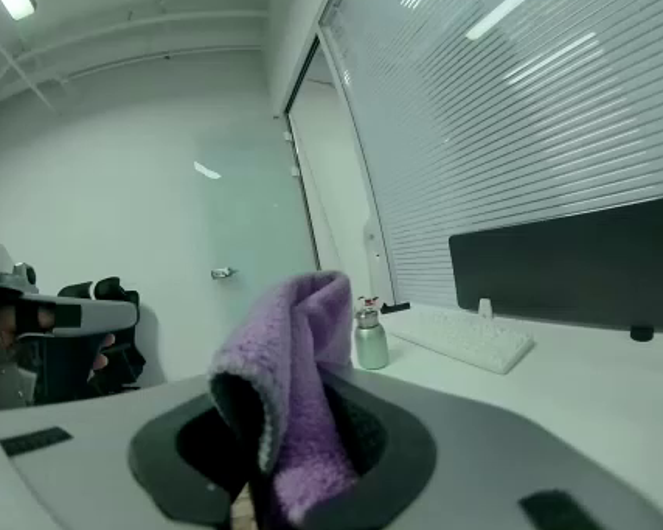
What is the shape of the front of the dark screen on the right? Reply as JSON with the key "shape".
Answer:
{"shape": "rectangular"}
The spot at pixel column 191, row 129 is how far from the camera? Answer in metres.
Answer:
1.71 metres.
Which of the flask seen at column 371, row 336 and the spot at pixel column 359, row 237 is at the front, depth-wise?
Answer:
The flask seen at column 371, row 336.
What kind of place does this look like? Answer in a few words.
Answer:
An office with white walls
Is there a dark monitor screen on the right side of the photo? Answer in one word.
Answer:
Yes
